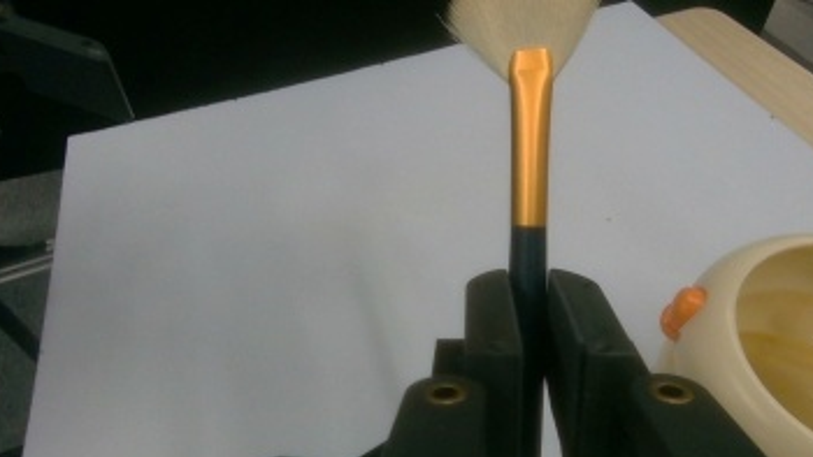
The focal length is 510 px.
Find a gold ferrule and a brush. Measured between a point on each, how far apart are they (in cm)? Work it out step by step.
Gold ferrule: at (530, 70), depth ≈ 8.5 cm
Brush: at (523, 33), depth ≈ 8.7 cm
Gap across the image ≈ 0.7 cm
Depth gap = 8.7 - 8.5 = 0.2 cm
Distance = sqrt(gap across the image^2 + depth gap^2) = sqrt(0.7^2 + 0.2^2) = 0.7 cm
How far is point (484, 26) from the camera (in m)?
0.087
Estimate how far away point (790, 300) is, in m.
0.201
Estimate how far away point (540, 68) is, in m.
0.085
